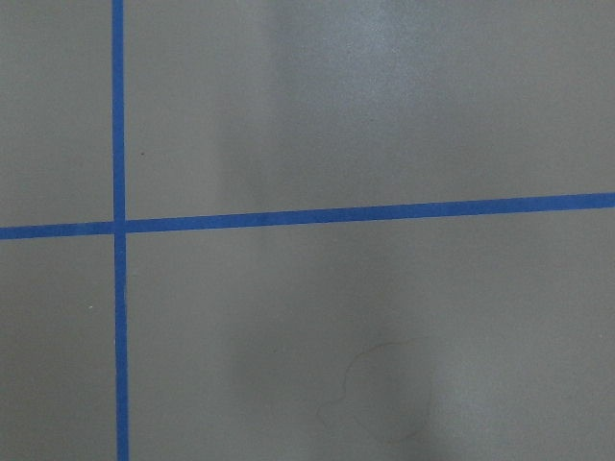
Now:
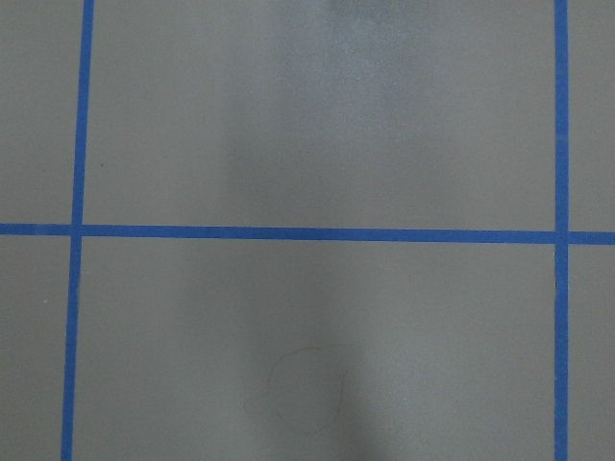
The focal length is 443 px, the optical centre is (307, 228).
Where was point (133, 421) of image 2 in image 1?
[194, 435]
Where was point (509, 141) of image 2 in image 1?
[609, 88]
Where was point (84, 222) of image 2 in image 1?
[127, 217]
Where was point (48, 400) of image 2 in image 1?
[100, 415]
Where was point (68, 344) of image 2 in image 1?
[118, 353]
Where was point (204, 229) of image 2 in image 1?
[259, 216]
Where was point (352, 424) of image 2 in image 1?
[444, 428]
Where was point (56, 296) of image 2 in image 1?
[102, 301]
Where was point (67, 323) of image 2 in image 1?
[116, 329]
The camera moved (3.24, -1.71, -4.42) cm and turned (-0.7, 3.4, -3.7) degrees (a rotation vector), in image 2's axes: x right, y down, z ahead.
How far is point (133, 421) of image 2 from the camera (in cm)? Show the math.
Match in image 1: (194, 435)
Lens distortion: small
Without the rotation = (194, 435) rotated by (0.7, -3.4, 3.7) degrees = (153, 423)
Parallax in x = 153 - 133 = 20 px
Pixels from centre = 153 - 307 = -154 px
Depth = (focal length * move right - pixels from centre * move ahead) / parallax = (443 * 3.24 - (-154) * (-4.42)) / 20 = (1435.32 - 680.68) / 20 = 754.64 / 20 = 37.7 cm
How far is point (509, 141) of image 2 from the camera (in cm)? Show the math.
Match in image 1: (609, 88)
Lens distortion: small
Without the rotation = (609, 88) rotated by (0.7, -3.4, 3.7) degrees = (581, 106)
Parallax in x = 581 - 509 = 72 px
Pixels from centre = 581 - 307 = 274 px
Depth = (focal length * move right - pixels from centre * move ahead) / parallax = (443 * 3.24 - 274 * (-4.42)) / 72 = (1435.32 - (-1211.08)) / 72 = 2646.4 / 72 = 36.8 cm
